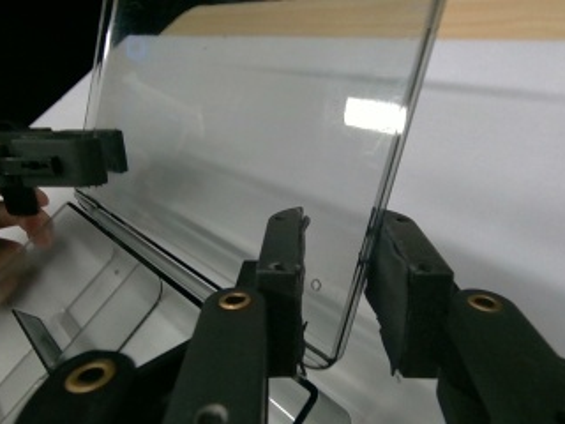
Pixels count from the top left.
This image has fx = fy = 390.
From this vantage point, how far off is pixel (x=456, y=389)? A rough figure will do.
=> 63 mm
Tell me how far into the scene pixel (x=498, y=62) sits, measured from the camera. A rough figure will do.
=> 202 mm
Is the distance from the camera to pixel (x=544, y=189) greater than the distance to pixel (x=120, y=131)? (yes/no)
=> no
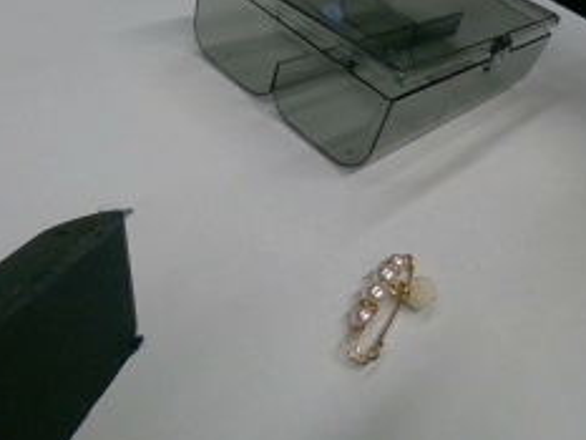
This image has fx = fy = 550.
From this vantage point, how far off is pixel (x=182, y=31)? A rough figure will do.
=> 302 mm
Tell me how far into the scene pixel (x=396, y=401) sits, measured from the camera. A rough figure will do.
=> 177 mm
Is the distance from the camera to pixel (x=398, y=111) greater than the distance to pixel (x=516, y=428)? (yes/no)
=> yes
